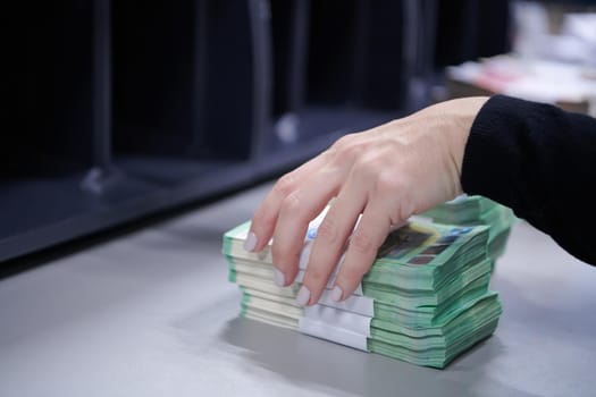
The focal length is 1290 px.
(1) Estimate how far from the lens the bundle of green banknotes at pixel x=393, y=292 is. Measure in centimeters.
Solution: Close to 73.4 centimeters.
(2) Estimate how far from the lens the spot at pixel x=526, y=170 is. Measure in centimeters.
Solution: Close to 70.0 centimeters.
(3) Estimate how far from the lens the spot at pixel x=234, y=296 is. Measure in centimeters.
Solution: Close to 83.0 centimeters.
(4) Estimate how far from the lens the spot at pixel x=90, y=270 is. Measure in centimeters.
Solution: Close to 86.7 centimeters.
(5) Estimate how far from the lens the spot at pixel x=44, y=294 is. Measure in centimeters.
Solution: Close to 81.9 centimeters.
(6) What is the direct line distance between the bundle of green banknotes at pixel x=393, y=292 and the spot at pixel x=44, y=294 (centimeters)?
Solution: It's about 23.2 centimeters.
